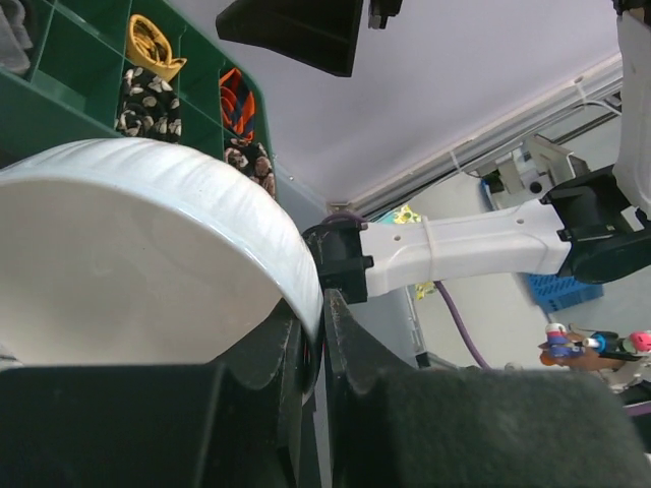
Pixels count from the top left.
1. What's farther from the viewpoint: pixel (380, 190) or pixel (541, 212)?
pixel (380, 190)
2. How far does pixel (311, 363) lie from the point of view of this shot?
11.7 centimeters
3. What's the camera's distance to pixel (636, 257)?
36.1 centimeters
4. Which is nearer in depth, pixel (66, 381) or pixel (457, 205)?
pixel (66, 381)
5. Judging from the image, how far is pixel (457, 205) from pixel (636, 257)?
220.7 centimeters
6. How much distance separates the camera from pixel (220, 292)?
16.1 centimeters
